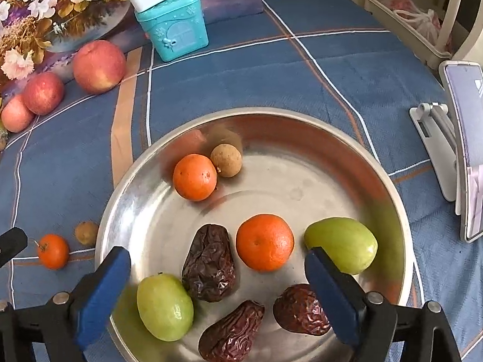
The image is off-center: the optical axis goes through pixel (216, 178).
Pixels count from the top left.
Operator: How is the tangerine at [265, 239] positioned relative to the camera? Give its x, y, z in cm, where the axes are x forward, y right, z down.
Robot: [14.2, 3.0, 3.4]
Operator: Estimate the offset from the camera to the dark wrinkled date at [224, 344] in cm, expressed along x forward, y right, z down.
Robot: [12.4, 0.5, 10.1]
